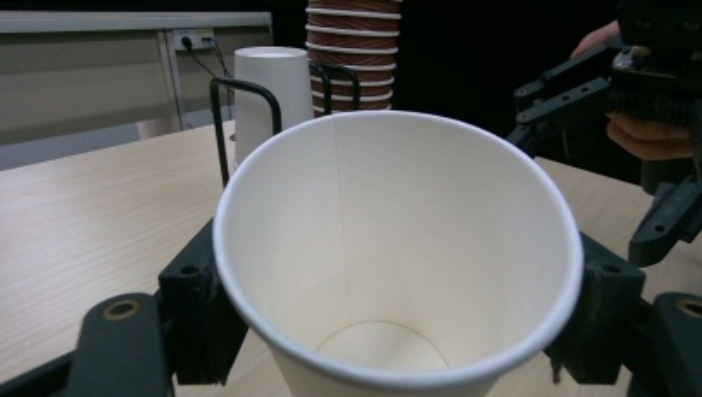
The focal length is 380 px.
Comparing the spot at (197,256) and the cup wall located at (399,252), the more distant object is the cup wall located at (399,252).
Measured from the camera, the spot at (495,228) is 3.6 inches away.
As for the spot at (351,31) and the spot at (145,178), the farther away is the spot at (145,178).
